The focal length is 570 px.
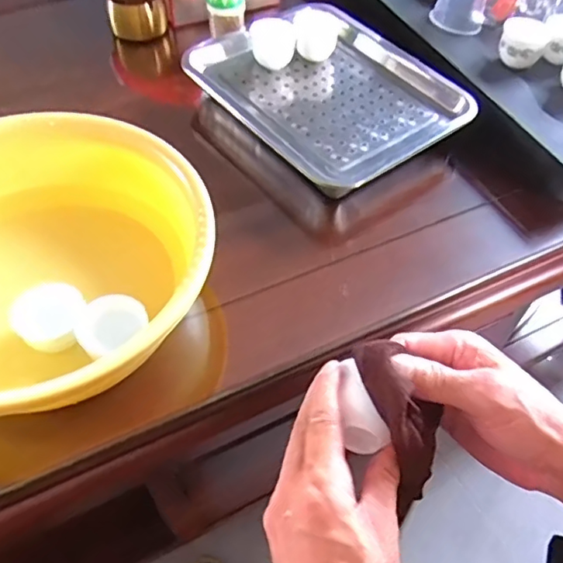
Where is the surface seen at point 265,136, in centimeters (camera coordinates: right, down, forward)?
(-1.7, -15.6, 61.6)

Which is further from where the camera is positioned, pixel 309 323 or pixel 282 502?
pixel 309 323

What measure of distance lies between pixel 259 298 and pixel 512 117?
34.4 cm

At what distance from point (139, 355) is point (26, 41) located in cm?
57.2

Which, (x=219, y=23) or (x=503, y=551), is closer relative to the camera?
(x=219, y=23)

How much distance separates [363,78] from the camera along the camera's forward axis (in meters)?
0.698

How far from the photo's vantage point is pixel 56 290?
0.471 m

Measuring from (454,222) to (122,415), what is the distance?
1.260ft

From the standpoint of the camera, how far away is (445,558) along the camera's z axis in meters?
0.887

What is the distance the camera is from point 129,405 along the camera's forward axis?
0.532 meters

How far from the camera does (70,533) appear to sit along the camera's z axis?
0.671 m

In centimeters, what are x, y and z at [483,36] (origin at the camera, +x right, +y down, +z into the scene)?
(25.6, -31.0, 72.5)

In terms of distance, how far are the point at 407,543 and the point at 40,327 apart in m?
0.697

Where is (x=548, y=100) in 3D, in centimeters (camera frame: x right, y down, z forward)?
(30.2, -20.5, 64.3)

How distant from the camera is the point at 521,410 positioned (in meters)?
0.320

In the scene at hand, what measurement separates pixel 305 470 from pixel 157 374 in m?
0.265

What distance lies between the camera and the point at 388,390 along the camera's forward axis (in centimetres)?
32.3

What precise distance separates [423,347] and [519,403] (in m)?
0.068

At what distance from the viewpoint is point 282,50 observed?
704 mm

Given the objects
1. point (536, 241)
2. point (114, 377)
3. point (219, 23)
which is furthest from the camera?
point (219, 23)

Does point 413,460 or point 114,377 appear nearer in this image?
point 413,460

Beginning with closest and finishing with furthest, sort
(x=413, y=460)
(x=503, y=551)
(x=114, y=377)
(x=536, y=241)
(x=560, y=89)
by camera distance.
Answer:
(x=413, y=460) → (x=114, y=377) → (x=536, y=241) → (x=560, y=89) → (x=503, y=551)

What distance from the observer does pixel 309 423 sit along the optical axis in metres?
0.331
